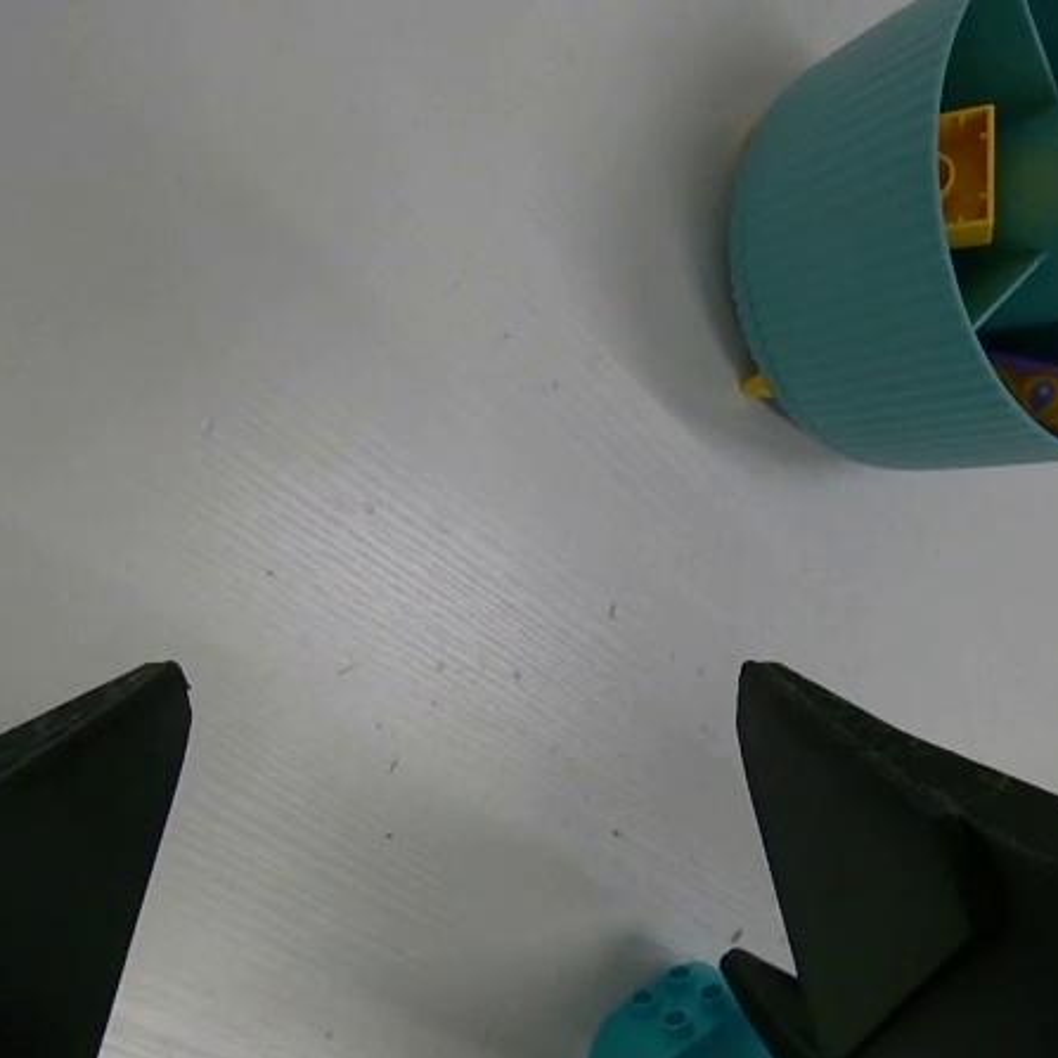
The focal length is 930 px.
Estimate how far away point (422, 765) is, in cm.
27.2
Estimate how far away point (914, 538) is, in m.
0.38
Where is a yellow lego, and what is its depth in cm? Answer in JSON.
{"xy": [964, 171], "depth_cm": 24.9}
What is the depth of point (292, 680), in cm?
25.3
